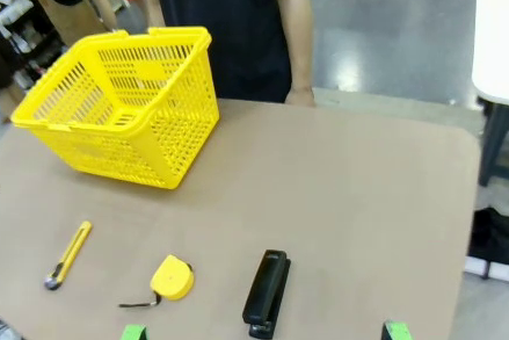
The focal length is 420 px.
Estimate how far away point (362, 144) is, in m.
0.691
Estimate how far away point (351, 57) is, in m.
2.313
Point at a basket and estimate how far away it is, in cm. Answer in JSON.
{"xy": [125, 106], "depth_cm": 91.0}
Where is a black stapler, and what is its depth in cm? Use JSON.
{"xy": [267, 291], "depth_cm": 53.0}
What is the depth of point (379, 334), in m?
0.503
